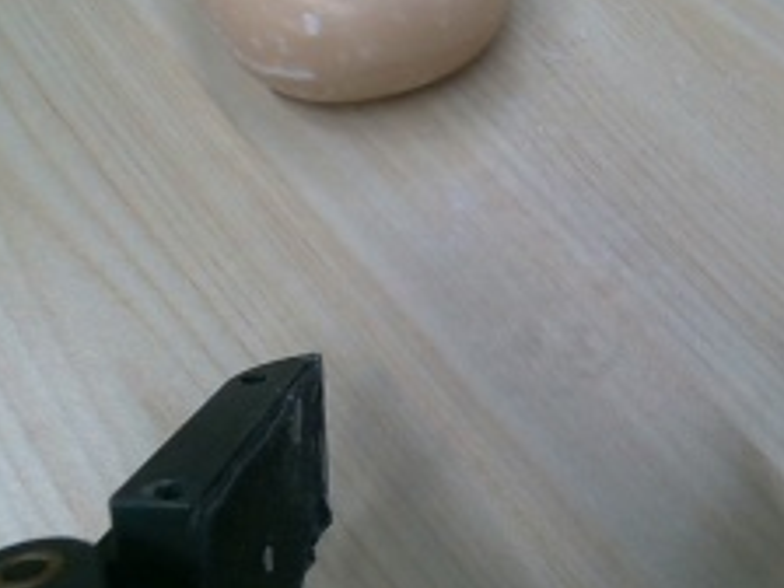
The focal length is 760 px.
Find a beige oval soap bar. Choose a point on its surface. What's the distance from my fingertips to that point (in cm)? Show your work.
Where the fingertips would meet: pixel (562, 390), depth ≈ 11.2 cm
Beige oval soap bar: pixel (358, 8), depth ≈ 11.7 cm
Forward = object depth - fingertip depth = 11.7 - 11.2 = 0.5 cm
Right of the fingertips ≈ -3.1 cm
Down from the fingertips ≈ -5.8 cm
Distance = sqrt(forward^2 + right^2 + down^2) = sqrt(0.5^2 + (-3.1)^2 + (-5.8)^2) = 6.6 cm
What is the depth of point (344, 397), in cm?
11.9
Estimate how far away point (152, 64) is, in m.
0.139
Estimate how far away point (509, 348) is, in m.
0.122
